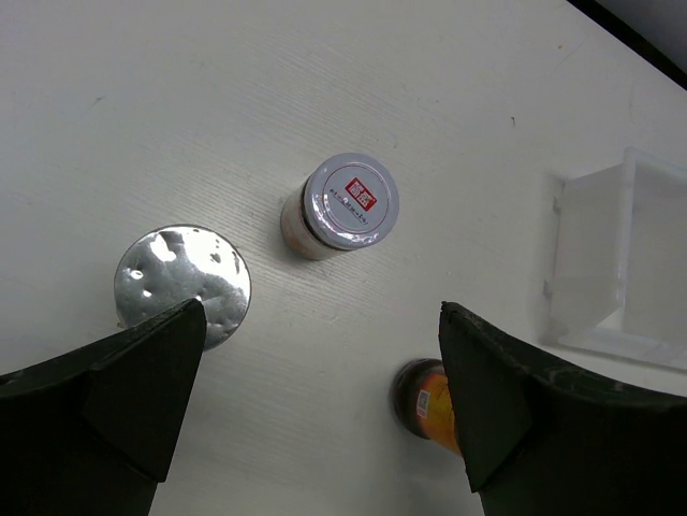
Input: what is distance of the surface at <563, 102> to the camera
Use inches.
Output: 17.7 inches
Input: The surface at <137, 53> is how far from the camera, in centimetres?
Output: 31.9 centimetres
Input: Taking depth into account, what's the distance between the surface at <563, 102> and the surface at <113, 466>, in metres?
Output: 0.512 metres
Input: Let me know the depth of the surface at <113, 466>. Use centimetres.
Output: 8.9 centimetres
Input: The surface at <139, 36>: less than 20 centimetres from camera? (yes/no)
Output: no
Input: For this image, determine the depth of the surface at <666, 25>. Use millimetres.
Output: 504 millimetres
